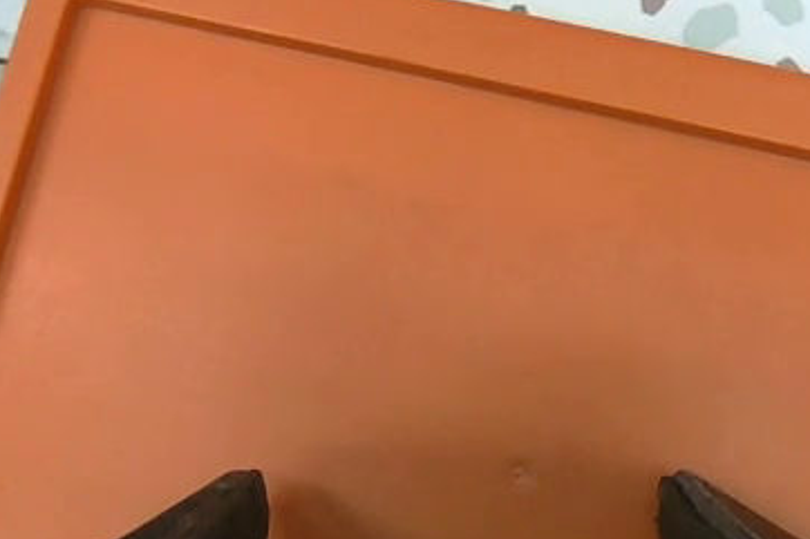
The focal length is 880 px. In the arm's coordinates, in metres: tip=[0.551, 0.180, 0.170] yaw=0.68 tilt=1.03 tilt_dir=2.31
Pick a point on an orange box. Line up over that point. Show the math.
Orange box: pixel (582, 327)
Going straight down, the gripper lands at: (460, 489)
Error right in the image ≈ 0.022 m
Error up in the image ≈ 0.029 m
Image right, in the arm's axes = (cos(yaw), sin(yaw)) = (cos(0.68), sin(0.68)) = (0.778, 0.629)
Image up, in the arm's axes = (-sin(yaw), cos(yaw)) = (-0.629, 0.778)
Move = error right × image right + error up × image up = 0.022 × (0.778, 0.629) + 0.029 × (-0.629, 0.778) = (-0.001, 0.036) m
Goal = tip + move = (0.551, 0.180) + (-0.001, 0.036) = (0.550, 0.216) m
Length of the move = √((-0.001)² + 0.036²) = 0.036 m
Lined up already (within 0.02 m)? 0.036 ≥ 0.02, so no
